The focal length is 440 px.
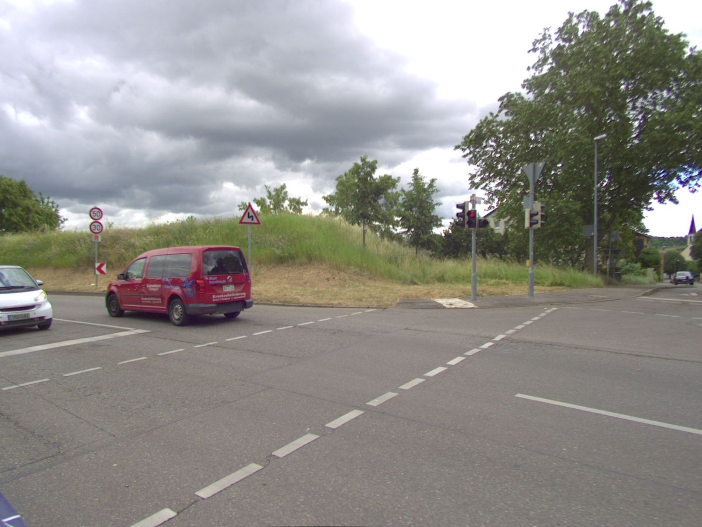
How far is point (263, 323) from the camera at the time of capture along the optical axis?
9.98 meters

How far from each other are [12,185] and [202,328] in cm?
3966

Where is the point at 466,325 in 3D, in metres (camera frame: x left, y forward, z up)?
(-2.40, 9.35, -1.27)

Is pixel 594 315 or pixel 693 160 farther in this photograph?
pixel 693 160

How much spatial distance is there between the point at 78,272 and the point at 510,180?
29245 millimetres

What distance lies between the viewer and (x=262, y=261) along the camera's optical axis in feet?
32.6

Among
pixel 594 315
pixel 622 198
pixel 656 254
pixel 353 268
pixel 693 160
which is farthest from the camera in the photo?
pixel 656 254

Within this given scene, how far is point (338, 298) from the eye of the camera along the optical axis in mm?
14093

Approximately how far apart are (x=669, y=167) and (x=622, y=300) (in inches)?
612

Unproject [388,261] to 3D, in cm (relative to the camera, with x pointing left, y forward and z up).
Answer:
(-181, 2178, 10)

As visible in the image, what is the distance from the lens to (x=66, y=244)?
84.3 feet

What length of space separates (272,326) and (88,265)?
18493 mm

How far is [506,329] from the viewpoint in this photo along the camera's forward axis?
8.85 meters

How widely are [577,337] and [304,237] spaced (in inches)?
550

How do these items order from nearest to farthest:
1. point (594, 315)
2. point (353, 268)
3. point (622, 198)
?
point (594, 315)
point (353, 268)
point (622, 198)

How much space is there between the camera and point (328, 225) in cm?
2312

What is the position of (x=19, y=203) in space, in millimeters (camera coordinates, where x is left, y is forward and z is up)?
(29968, 37748, 5269)

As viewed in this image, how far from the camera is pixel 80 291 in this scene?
59.6 feet

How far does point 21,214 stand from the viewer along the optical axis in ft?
121

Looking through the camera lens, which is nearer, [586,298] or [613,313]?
[613,313]

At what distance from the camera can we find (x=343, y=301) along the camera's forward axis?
13.4m

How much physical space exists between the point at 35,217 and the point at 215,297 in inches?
1557

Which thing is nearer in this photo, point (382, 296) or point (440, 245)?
point (382, 296)
